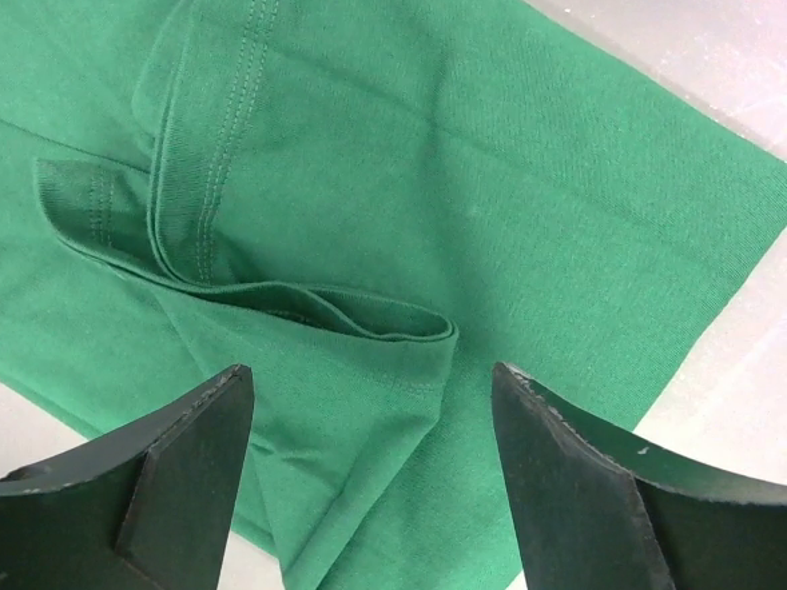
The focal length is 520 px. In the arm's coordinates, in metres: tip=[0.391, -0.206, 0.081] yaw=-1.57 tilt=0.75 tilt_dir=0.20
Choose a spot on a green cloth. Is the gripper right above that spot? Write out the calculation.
Green cloth: pixel (364, 195)
Spot straight below the gripper: (388, 352)
Gap right in the picture ≈ -0.010 m
Gap up in the picture ≈ 0.054 m
Picture right, in the arm's axes = (cos(yaw), sin(yaw)) = (cos(-1.57), sin(-1.57)) = (0.001, -1.000)
Picture up, in the arm's axes = (-sin(yaw), cos(yaw)) = (1.000, 0.001)
Move = gap right · picture right + gap up · picture up = -0.010 · (0.001, -1.000) + 0.054 · (1.000, 0.001) = (0.054, 0.010) m
Goal = tip + move = (0.391, -0.206) + (0.054, 0.010) = (0.445, -0.196) m
Length of the move = √(0.054² + 0.010²) = 0.055 m
Lined up (within 0.02 m)? 0.055 ≥ 0.02, so no
